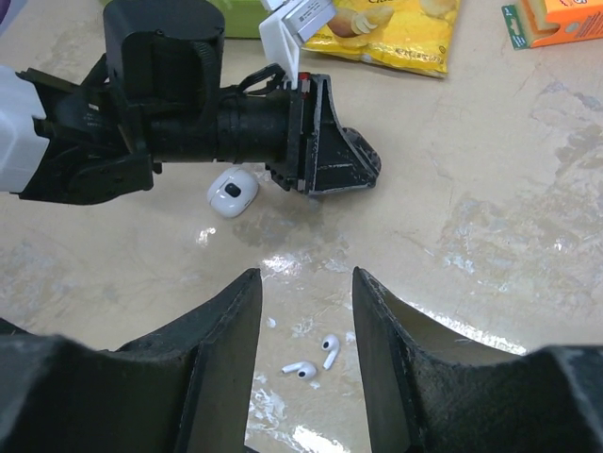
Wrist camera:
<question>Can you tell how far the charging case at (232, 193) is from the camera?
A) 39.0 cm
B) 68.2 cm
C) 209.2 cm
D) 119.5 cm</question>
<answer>A</answer>
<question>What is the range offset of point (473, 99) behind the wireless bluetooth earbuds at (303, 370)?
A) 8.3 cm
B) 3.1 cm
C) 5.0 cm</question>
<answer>A</answer>
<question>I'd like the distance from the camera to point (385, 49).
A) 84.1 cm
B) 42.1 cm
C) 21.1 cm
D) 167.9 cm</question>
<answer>B</answer>
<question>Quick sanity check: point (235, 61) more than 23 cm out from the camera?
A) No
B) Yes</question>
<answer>B</answer>
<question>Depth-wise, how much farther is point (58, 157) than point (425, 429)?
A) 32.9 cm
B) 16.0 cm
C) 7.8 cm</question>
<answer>B</answer>
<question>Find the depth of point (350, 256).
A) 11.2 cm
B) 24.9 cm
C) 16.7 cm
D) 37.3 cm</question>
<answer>D</answer>
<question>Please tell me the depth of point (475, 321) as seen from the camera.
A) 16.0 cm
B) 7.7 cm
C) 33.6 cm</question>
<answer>C</answer>
